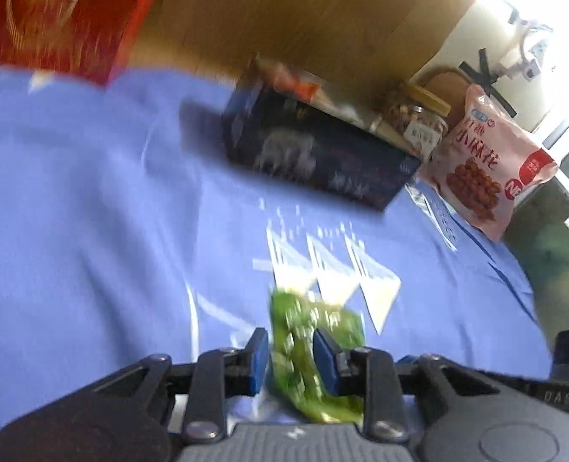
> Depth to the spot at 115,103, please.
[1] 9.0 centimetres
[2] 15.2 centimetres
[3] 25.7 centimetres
3
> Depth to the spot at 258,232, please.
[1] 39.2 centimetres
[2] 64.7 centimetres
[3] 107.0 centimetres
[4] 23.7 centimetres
4
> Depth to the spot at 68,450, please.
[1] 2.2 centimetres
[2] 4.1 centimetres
2
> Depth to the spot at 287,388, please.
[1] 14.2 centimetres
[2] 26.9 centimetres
1
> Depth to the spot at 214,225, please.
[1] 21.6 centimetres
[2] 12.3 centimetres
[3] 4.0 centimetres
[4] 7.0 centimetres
1
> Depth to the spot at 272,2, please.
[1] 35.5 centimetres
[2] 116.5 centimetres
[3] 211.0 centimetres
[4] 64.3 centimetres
1
